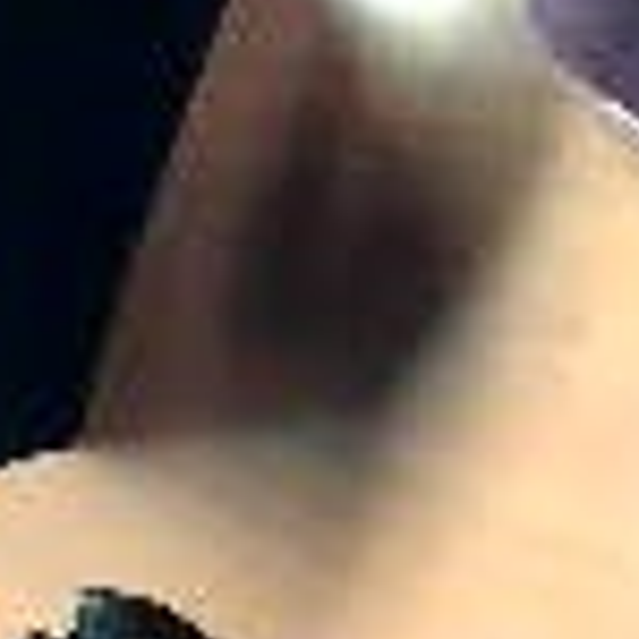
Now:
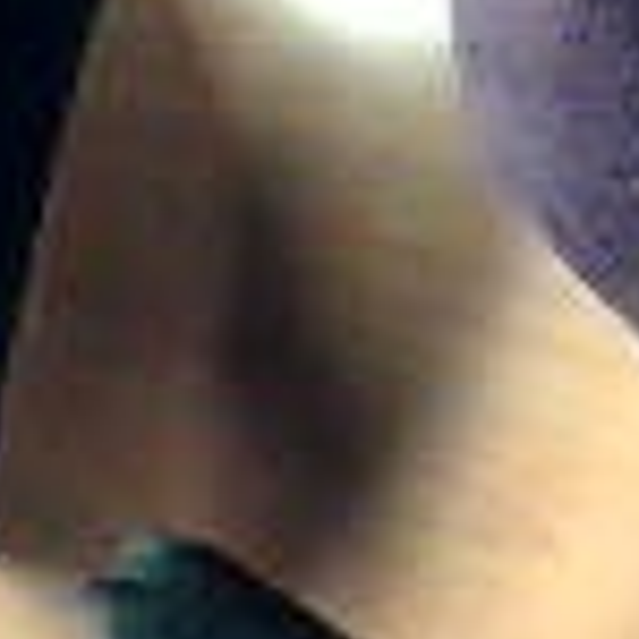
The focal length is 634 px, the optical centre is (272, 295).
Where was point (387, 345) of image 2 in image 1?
[462, 213]
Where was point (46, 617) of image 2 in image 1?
[141, 506]
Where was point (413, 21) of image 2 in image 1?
[477, 1]
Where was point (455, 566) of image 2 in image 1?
[515, 372]
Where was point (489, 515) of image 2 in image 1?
[538, 328]
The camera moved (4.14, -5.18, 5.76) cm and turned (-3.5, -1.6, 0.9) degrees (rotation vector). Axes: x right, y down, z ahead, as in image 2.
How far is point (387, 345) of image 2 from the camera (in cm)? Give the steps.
Match in image 1: (462, 213)
Lens distortion: small
With the camera's turn undone = (462, 213) rotated by (3.5, 1.6, -0.9) degrees = (482, 169)
Parallax in y = 169 - 345 = -176 px
Pixels from centre = 169 - 295 = -126 px
Depth = (focal length * move down - pixels from centre * move ahead) / parallax = (634 * (-5.18) - (-126) * 5.76) / (-176) = (-3284.12 - (-725.76)) / (-176) = -2558.36 / (-176) = 14.5 cm
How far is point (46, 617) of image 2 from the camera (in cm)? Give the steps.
Match in image 1: (141, 506)
Lens distortion: too large to triangulate
Depth by eye ~ 23.9 cm
